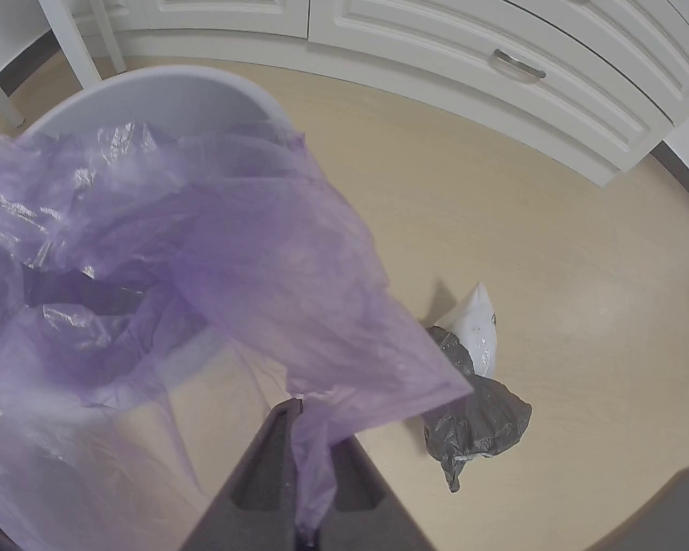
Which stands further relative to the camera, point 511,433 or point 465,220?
point 465,220

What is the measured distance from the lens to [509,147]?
540 mm

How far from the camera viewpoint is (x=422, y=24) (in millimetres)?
372

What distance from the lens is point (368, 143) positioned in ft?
1.524

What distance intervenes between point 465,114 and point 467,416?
0.579 m

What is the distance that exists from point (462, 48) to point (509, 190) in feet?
0.906

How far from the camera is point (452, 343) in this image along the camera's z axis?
30.1cm

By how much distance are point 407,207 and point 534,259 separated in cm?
24.6

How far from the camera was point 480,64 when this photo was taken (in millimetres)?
413

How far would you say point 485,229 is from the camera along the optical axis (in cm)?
44.1

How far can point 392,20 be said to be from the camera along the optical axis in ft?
1.240

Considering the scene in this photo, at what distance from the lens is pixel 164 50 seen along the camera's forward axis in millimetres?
471

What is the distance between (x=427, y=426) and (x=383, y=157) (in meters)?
0.405

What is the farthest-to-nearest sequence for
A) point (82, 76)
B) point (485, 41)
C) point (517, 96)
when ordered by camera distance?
point (517, 96), point (485, 41), point (82, 76)

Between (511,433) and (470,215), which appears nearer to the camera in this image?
(511,433)

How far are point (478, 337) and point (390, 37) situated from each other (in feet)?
1.686

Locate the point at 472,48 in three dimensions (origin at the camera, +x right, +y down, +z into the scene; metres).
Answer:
(0.246, -0.397, 0.391)

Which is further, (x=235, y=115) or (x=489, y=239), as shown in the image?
(x=489, y=239)

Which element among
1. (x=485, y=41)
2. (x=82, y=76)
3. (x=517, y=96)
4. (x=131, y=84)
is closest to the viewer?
(x=131, y=84)

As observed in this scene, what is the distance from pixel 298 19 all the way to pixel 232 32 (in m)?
0.164

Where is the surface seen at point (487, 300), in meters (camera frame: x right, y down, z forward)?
(0.162, 0.029, 0.302)

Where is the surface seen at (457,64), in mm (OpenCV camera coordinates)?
(228, -386, 427)

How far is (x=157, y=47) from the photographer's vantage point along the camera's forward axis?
461 mm
